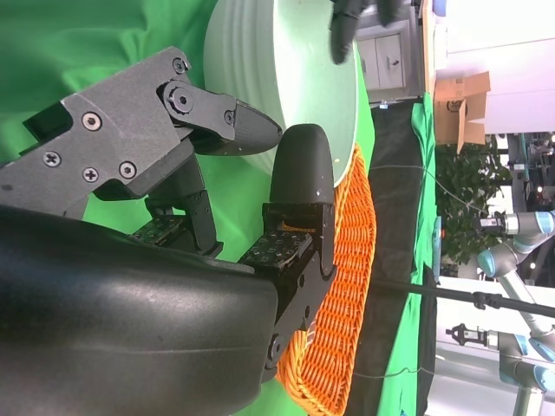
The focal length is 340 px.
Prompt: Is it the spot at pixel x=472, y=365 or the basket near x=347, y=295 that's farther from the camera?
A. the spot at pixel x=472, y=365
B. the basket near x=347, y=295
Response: A. the spot at pixel x=472, y=365

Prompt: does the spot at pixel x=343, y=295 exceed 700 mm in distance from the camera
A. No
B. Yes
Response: A. No

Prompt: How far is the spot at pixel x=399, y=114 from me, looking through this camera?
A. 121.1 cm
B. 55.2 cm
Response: A. 121.1 cm

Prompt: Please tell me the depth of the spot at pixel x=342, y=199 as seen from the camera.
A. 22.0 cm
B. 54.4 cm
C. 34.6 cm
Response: C. 34.6 cm

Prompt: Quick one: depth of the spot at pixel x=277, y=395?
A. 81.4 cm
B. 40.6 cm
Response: B. 40.6 cm

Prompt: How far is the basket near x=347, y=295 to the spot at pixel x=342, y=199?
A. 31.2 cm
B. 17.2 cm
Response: B. 17.2 cm

